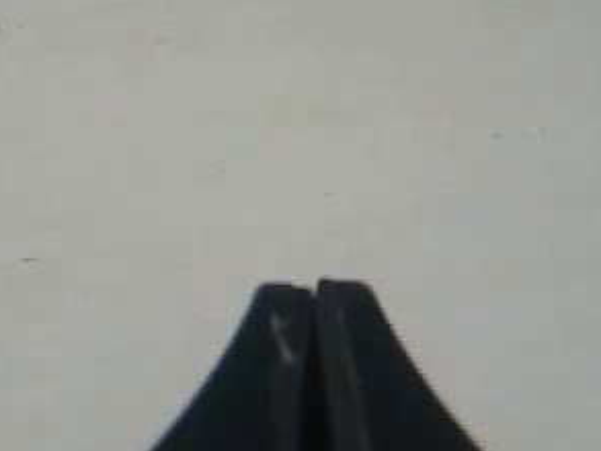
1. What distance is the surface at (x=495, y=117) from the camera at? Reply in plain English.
It's about 432 millimeters away.
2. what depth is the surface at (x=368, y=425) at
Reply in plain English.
About 87 millimeters from the camera.
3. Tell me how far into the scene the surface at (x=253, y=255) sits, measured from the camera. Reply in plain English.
378 millimeters from the camera.
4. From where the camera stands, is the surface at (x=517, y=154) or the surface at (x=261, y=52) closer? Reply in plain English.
Closer: the surface at (x=517, y=154)
